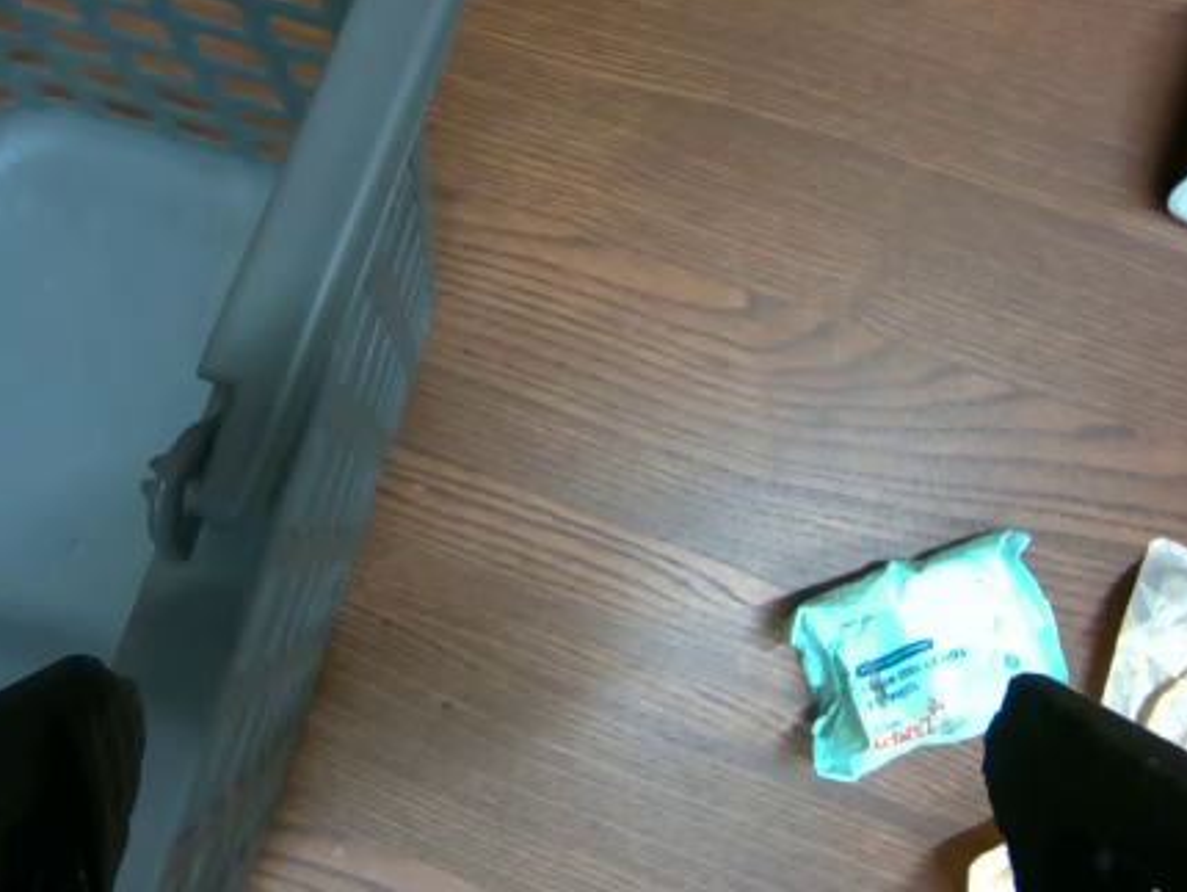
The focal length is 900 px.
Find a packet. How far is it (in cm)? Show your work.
Pixel: (917, 642)
Opposite edges: (811, 690), (1051, 615)
Apparent size = √((1051 - 811)² + (690 - 615)²) = 251 px
Physical size ≈ 10.5 cm
Distance from the camera = focal length × physical size / apparent size = 900 × 10.5 / 251 = 37.6 cm
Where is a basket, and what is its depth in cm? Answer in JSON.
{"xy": [51, 219], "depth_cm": 40.0}
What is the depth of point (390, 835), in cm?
37.8
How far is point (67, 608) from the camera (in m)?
0.369
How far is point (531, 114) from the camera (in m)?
0.433
